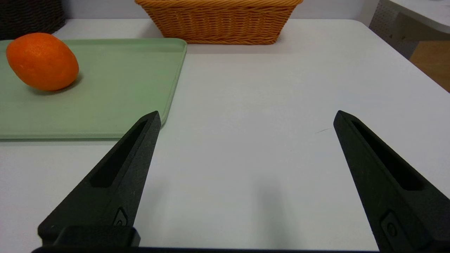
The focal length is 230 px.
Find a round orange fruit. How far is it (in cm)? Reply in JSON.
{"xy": [42, 61], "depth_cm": 28.9}
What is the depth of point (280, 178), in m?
0.221
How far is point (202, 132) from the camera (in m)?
0.269
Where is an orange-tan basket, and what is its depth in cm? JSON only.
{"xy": [218, 21], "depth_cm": 40.8}
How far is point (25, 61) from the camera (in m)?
0.283
